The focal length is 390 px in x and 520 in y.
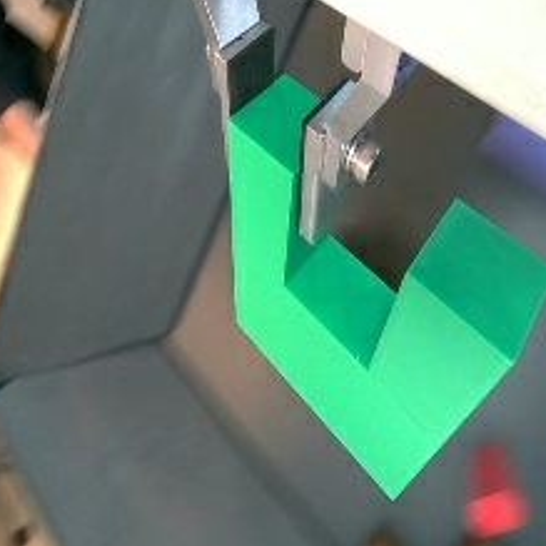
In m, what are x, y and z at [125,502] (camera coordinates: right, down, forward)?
(-0.169, 0.198, 0.441)

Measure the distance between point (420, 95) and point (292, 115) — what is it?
1.006 feet

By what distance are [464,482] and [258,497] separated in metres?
0.221

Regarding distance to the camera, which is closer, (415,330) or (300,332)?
(415,330)

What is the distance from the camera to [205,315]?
508mm

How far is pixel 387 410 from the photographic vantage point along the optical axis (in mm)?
139

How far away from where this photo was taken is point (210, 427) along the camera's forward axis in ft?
1.598

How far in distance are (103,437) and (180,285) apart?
6.64 inches

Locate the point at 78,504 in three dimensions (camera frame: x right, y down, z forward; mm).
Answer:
(-222, 198, 435)

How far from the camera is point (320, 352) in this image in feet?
0.512

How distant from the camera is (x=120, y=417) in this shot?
0.483 metres

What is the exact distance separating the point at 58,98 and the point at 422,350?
320mm

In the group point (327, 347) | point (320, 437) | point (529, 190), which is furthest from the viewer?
point (320, 437)

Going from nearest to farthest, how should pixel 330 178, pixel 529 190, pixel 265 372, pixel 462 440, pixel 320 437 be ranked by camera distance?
pixel 330 178 → pixel 529 190 → pixel 462 440 → pixel 320 437 → pixel 265 372

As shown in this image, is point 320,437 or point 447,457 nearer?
point 447,457

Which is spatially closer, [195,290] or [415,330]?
[415,330]

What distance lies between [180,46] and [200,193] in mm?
144

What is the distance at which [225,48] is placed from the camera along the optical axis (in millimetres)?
127

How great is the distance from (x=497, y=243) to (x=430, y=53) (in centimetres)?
6.2

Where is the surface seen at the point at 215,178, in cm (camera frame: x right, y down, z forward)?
(-7.0, -8.7, 47.0)

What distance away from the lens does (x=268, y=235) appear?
145 millimetres

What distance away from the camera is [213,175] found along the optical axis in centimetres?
46.7

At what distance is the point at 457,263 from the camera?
11.0 cm
